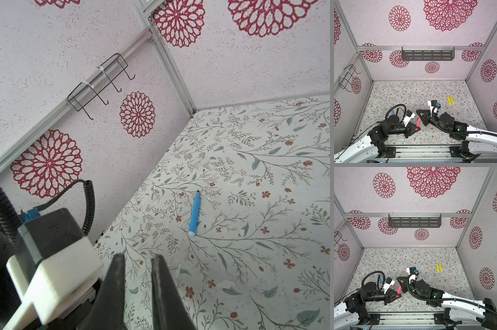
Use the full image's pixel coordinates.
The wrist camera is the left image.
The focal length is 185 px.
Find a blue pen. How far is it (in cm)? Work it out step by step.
Location: (194, 212)
Endpoints: (191, 237), (198, 191)
Size in the image = √((198 - 191)² + (237 - 191)²) = 47 px
Actual size ≈ 11.7 cm
Distance = focal length × actual size / size in the image = 185 × 11.7 / 47 = 46.1 cm
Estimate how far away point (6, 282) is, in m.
0.166
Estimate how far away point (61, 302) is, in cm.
9.1
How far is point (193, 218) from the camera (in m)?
0.453
